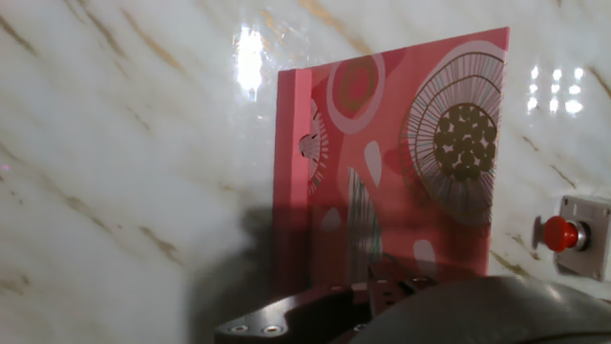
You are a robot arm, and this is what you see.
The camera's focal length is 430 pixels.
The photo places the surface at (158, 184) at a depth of 40.7 centimeters.
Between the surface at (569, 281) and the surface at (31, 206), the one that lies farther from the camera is the surface at (569, 281).
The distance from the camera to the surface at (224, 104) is 40.5 centimeters.
